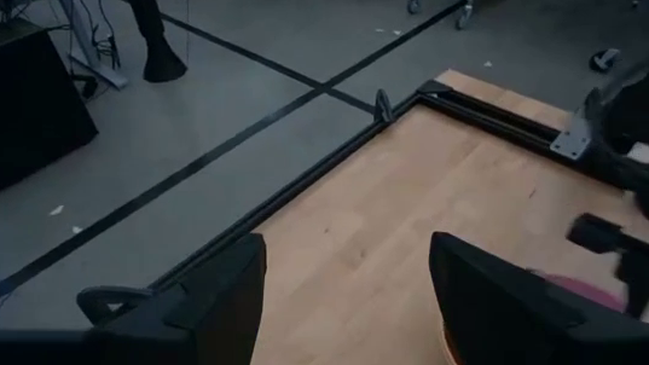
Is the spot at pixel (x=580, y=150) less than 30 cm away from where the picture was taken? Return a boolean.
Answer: False
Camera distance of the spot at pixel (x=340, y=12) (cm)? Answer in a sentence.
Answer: Along the camera's viewing axis, the spot at pixel (x=340, y=12) is 314.7 cm out.
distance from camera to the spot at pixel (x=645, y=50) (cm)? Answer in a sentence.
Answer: In camera coordinates, the spot at pixel (x=645, y=50) has a depth of 265.2 cm.
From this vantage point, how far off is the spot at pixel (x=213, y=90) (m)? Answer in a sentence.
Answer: In this image, the depth of the spot at pixel (x=213, y=90) is roughly 2.323 m.
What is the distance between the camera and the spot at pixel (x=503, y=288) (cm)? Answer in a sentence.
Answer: In this image, the depth of the spot at pixel (x=503, y=288) is roughly 7.3 cm.
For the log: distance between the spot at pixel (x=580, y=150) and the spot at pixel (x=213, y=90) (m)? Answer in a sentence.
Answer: Taking depth into account, the spot at pixel (x=580, y=150) and the spot at pixel (x=213, y=90) are 2.014 m apart.
